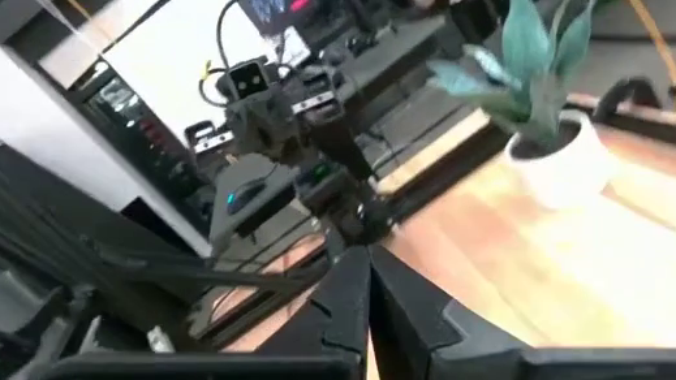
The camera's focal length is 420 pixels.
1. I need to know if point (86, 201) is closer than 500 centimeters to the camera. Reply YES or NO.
YES
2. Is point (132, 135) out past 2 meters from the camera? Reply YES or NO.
YES
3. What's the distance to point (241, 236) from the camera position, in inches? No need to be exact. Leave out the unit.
42
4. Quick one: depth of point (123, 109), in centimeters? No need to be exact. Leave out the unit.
334
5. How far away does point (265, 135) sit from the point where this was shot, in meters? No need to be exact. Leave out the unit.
0.48
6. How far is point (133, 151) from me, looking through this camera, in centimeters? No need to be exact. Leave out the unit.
344
